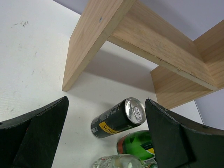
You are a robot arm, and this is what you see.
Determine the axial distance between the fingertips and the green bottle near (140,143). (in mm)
The green bottle near (140,143): 13 mm.
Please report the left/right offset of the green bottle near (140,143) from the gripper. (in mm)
That's 70 mm to the right.
